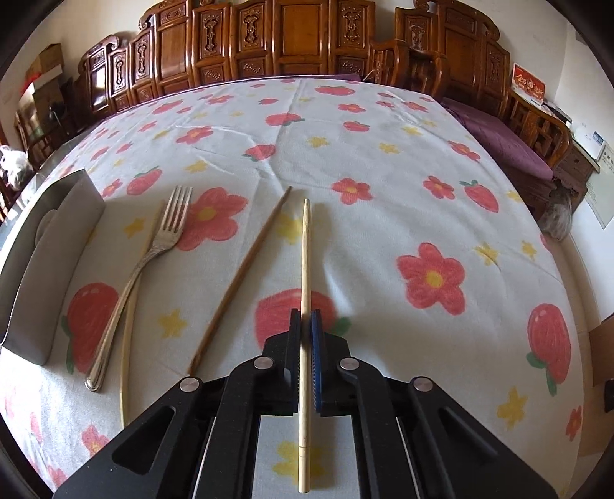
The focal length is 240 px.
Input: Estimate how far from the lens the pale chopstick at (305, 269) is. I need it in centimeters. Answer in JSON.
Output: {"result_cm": 14.5}
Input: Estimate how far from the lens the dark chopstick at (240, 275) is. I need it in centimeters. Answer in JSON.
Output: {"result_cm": 14.7}
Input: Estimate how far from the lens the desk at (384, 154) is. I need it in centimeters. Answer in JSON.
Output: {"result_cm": 23.1}
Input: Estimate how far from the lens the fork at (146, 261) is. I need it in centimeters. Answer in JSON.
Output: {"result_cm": 15.3}
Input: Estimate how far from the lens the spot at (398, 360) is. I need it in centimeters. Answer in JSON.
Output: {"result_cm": 11.6}
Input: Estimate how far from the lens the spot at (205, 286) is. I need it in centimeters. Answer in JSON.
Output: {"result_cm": 14.3}
